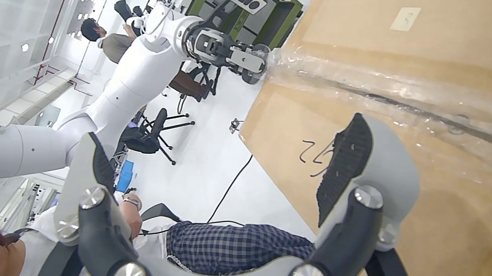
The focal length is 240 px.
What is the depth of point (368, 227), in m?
0.067
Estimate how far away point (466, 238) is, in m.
0.111
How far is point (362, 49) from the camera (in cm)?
21.8
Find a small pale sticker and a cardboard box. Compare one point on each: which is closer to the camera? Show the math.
Small pale sticker: at (408, 14), depth ≈ 18.8 cm
Cardboard box: at (479, 36), depth ≈ 13.6 cm
Depths: 13.6 < 18.8
Answer: cardboard box
